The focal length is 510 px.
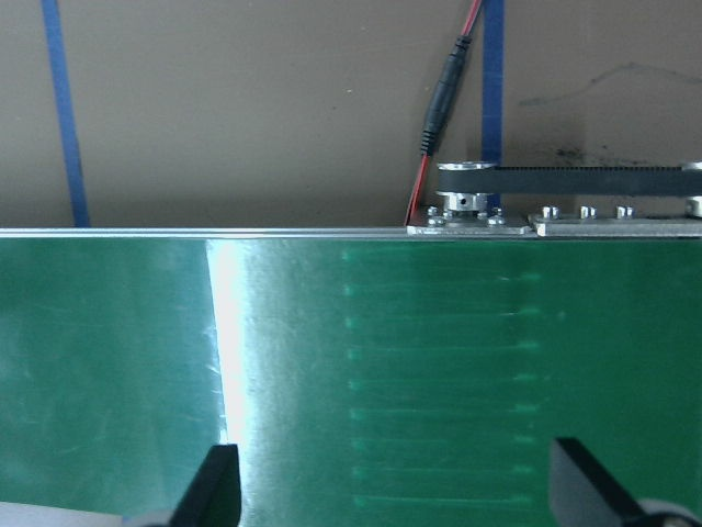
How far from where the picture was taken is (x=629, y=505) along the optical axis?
0.109m

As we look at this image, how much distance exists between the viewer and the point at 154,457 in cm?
25.7

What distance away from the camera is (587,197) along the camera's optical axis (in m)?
0.219

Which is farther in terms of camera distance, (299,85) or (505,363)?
(299,85)

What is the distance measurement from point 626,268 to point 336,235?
11.7 centimetres

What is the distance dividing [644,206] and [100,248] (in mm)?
241

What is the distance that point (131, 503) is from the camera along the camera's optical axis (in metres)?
0.265

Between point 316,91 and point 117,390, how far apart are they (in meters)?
0.184

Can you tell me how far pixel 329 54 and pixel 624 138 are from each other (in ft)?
0.511

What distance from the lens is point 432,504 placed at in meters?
0.236

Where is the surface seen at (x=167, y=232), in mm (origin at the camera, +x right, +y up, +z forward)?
(-87, 14, 234)

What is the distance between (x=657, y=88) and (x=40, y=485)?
37.9cm

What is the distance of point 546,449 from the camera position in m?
0.222

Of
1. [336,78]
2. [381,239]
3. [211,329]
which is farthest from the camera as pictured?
[336,78]

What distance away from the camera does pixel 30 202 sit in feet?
1.025

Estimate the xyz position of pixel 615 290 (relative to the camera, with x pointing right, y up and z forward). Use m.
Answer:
(0.104, -0.011, 0.202)

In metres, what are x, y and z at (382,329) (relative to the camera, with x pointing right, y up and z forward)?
(0.012, -0.029, 0.222)

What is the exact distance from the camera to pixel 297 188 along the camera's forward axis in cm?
28.4

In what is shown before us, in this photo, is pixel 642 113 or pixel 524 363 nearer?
pixel 524 363

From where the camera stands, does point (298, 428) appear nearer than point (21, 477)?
Yes

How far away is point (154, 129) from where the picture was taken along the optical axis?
0.289 meters

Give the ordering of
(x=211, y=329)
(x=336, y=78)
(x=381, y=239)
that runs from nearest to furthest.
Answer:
1. (x=381, y=239)
2. (x=211, y=329)
3. (x=336, y=78)

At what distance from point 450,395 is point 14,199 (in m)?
0.286
